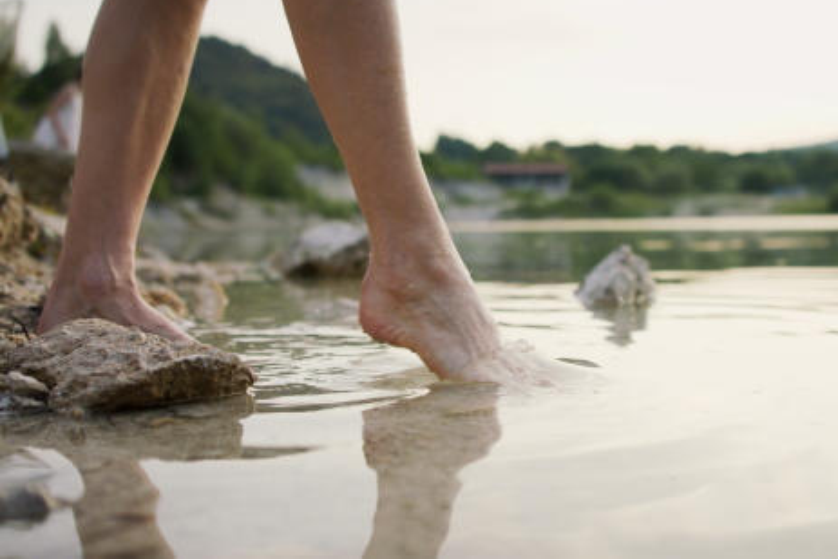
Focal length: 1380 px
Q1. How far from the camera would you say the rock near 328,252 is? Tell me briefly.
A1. The scene depth at the rock near 328,252 is 1.92 m.

